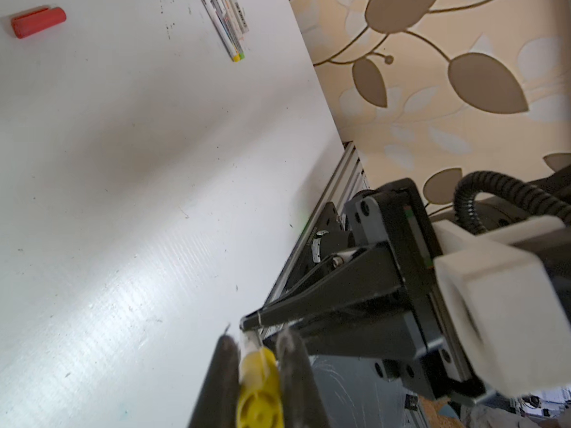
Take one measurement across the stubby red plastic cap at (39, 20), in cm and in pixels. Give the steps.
Physical size ≈ 4.1 cm
Edges: (13, 29), (65, 12)
Size in the image = √((65 - 13)² + (29 - 12)²) = 55 px
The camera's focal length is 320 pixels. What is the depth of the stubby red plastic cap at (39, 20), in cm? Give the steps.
Distance from the camera = focal length × physical size / size in the image = 320 × 4.1 / 55 = 23.9 cm
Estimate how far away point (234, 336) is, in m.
0.364
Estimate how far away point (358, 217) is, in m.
0.192
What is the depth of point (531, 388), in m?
0.082
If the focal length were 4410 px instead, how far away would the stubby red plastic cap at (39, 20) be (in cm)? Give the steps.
Distance from the camera = focal length × physical size / size in the image = 4410 × 4.1 / 55 = 328.7 cm
